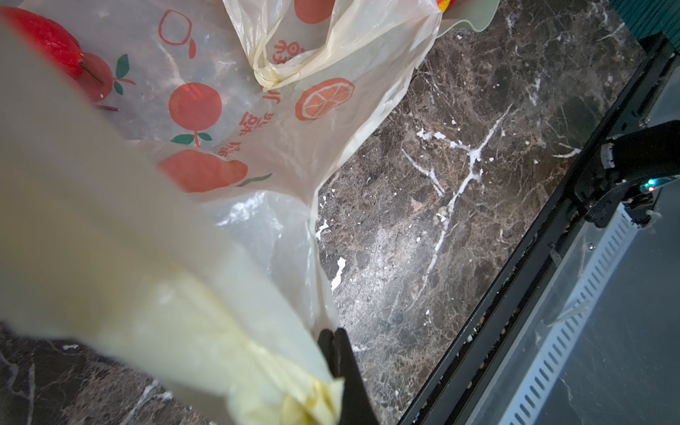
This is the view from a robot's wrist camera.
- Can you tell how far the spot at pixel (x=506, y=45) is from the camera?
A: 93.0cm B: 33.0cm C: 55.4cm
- B
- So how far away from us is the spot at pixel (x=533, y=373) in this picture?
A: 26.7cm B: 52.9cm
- A
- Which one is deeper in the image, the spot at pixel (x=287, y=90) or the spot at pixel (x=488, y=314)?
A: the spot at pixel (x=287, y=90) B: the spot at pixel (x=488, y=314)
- B
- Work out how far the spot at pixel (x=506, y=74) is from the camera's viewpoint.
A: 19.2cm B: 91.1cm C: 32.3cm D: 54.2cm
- C
